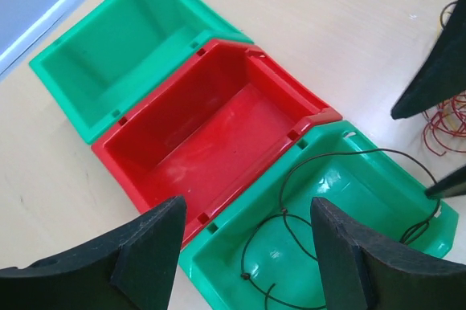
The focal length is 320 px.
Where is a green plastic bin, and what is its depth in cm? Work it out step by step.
Pixel: (132, 41)
Endpoints: (59, 105), (201, 2)
Span in pixels = √((201 - 59)² + (105 - 2)²) = 175 px
Physical span ≈ 17.7 cm
Distance = focal length × physical span / span in pixels = 320 × 17.7 / 175 = 32.4 cm
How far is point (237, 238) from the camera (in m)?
0.264
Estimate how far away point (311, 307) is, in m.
0.265
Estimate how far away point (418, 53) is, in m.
0.326
